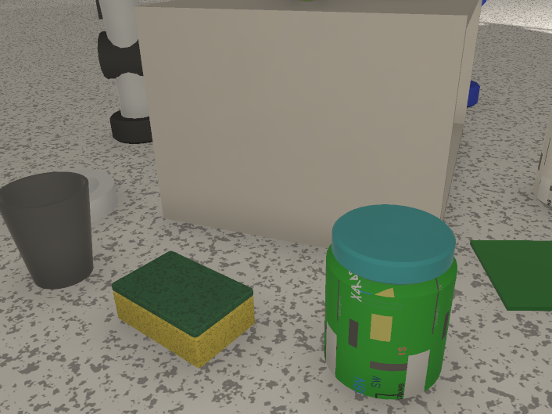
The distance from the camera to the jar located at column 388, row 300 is 282 millimeters.
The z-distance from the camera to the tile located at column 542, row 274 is 432 millimeters.
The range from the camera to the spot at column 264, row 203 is 491 millimeters.
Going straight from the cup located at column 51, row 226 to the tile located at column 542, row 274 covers 410 millimeters.
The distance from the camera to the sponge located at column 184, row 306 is 360 millimeters.
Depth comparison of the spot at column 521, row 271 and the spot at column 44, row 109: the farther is the spot at column 44, row 109.
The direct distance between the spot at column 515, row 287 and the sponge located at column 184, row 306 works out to 268 millimeters.
